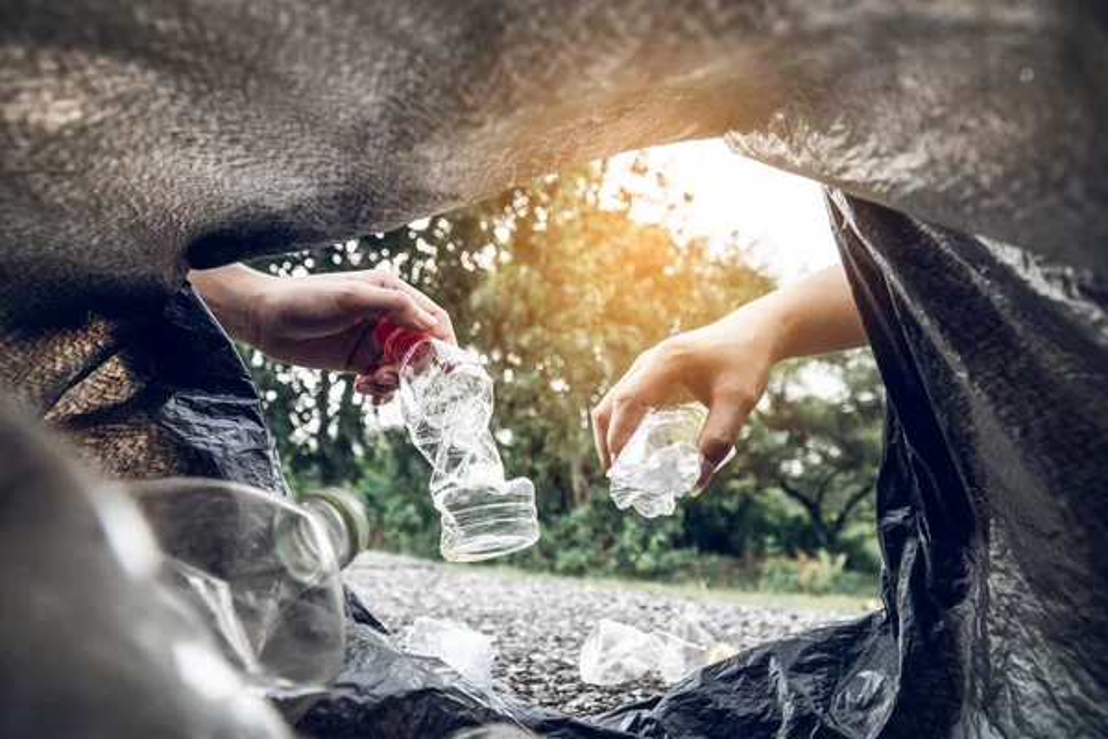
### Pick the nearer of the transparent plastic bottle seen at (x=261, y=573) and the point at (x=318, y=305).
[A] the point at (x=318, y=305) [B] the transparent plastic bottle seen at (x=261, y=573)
[B]

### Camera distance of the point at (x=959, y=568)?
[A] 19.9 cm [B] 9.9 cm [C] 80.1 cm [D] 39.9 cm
[D]

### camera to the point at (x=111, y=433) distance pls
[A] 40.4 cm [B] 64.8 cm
[A]

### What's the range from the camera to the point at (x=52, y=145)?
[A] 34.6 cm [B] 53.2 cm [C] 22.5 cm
[A]

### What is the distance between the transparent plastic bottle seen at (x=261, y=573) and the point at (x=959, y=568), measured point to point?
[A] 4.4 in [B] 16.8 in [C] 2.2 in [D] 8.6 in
[D]

